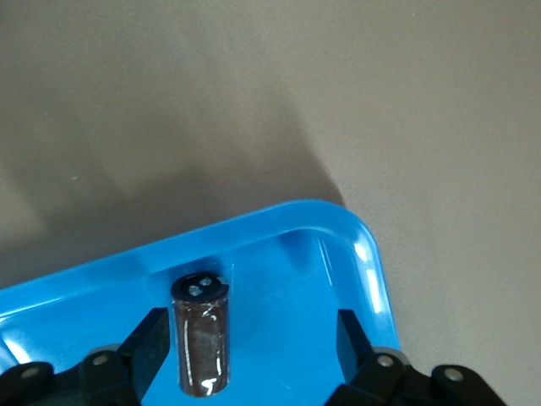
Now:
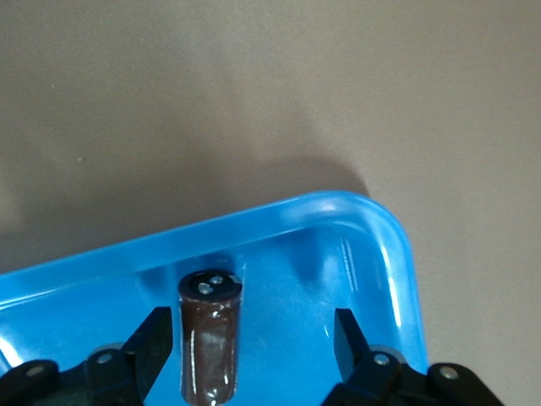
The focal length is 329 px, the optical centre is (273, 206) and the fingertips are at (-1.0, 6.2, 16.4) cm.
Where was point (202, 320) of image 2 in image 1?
[193, 320]
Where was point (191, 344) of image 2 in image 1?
[185, 341]
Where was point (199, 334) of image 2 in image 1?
[191, 332]
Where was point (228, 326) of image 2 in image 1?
[218, 324]
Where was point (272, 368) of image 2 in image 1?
[263, 358]
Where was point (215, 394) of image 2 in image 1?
[209, 385]
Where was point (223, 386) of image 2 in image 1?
[216, 377]
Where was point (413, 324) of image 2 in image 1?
[386, 314]
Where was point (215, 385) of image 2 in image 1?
[209, 376]
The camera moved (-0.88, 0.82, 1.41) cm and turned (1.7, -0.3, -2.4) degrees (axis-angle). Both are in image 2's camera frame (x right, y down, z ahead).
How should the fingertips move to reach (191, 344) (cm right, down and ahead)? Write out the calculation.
In image 1: (185, 341)
Lens distortion: small
Without the rotation = (185, 341) rotated by (-1.7, 0.3, 2.4) degrees = (180, 349)
Shift in x = 180 − 191 = -11 px
Pixels from centre = 180 − 273 = -93 px
Depth = (focal length × move right − pixels from centre × move ahead) / shift = (329 × (-0.88) − (-93) × 1.41) / (-11) = (-289.52 − (-131.13)) / (-11) = -158.39 / (-11) = 14.4 cm
Right of the camera = (x − centre x) × depth / focal length = (191 − 273) × 14.4 / 329 = -3.6 cm
Down from the camera = (y − centre y) × depth / focal length = (344 − 206) × 14.4 / 329 = 6.0 cm
From the fingertips = (right, down, depth) − fingertips = (-3.6, 6.0, 14.4) − (-1.0, 6.2, 16.4) = (-2.6, -0.2, -2.0) cm
Between the fingers? maybe
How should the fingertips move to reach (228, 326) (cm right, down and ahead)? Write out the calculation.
In image 1: (218, 324)
Lens distortion: small
Without the rotation = (218, 324) rotated by (-1.7, 0.3, 2.4) degrees = (214, 333)
Shift in x = 214 − 228 = -14 px
Pixels from centre = 214 − 273 = -59 px
Depth = (focal length × move right − pixels from centre × move ahead) / shift = (329 × (-0.88) − (-59) × 1.41) / (-14) = (-289.52 − (-83.19)) / (-14) = -206.33 / (-14) = 14.7 cm
Right of the camera = (x − centre x) × depth / focal length = (228 − 273) × 14.7 / 329 = -2.0 cm
Down from the camera = (y − centre y) × depth / focal length = (326 − 206) × 14.7 / 329 = 5.4 cm
From the fingertips = (right, down, depth) − fingertips = (-2.0, 5.4, 14.7) − (-1.0, 6.2, 16.4) = (-1.0, -0.8, -1.7) cm
Between the fingers? yes
